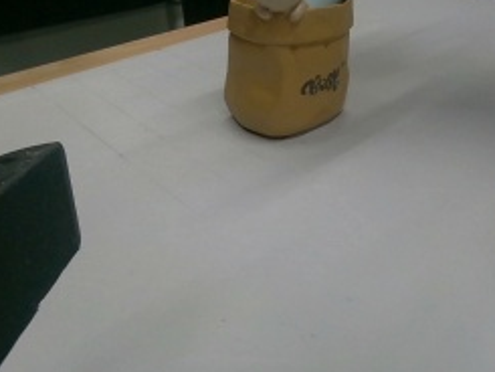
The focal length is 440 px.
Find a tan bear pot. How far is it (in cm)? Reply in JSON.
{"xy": [287, 71], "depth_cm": 25.4}
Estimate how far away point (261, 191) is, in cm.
23.7
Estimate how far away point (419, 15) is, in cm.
49.8
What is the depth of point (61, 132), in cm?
29.3
